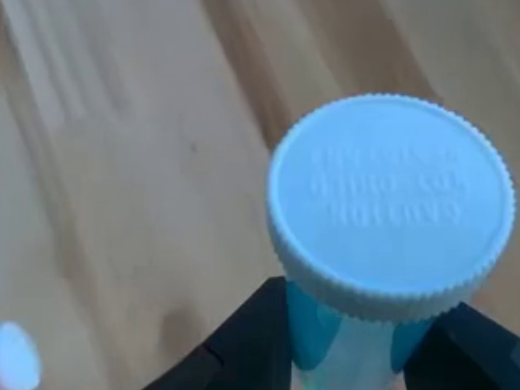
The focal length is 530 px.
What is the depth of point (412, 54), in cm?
26.1
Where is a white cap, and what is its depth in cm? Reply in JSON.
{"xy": [391, 193], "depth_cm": 5.4}
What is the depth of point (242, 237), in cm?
22.6
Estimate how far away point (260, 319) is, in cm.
8.3
